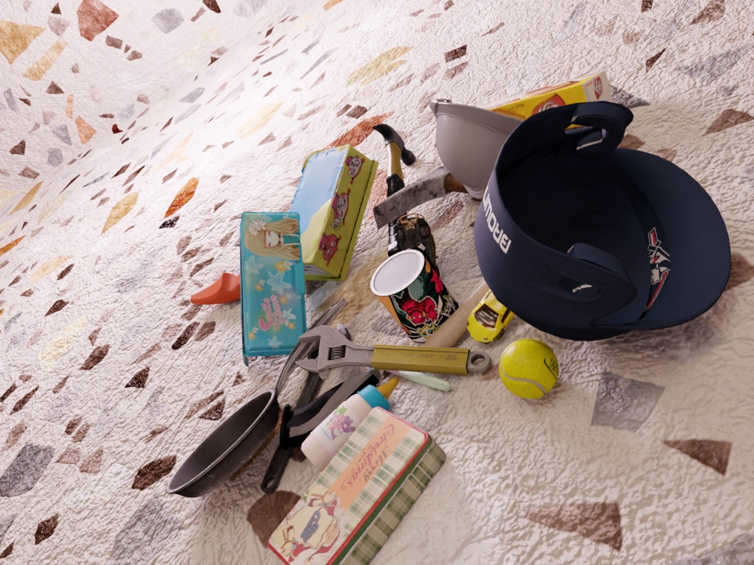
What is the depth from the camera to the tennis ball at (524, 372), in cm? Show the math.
Edge pixels: (498, 368), (558, 368)
Physical size parallel to the image plane: about 6.7 cm
Apparent size = 558 - 498 = 60 px
Focal length: about 720 px
Depth = focal length * physical size / apparent size = 720 * 6.7 / 60 = 80.4 cm
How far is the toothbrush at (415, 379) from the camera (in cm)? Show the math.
Edge pixels: (389, 371), (450, 391)
Physical size parallel to the image plane: about 8.3 cm
Apparent size = sqrt((450 - 389)^2 + (391 - 371)^2) = 64 px
Depth = focal length * physical size / apparent size = 720 * 8.3 / 64 = 93.4 cm
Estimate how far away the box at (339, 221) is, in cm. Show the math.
Edge pixels: (346, 145), (307, 280)
Physical size parallel to the image plane: about 23.9 cm
Apparent size = sqrt((346 - 307)^2 + (280 - 145)^2) = 141 px
Depth = focal length * physical size / apparent size = 720 * 23.9 / 141 = 122.0 cm
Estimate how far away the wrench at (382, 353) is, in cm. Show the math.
Edge pixels: (297, 360), (491, 363)
Physical size parallel to the image plane: about 24.9 cm
Apparent size = sqrt((491 - 297)^2 + (363 - 360)^2) = 194 px
Depth = focal length * physical size / apparent size = 720 * 24.9 / 194 = 92.4 cm
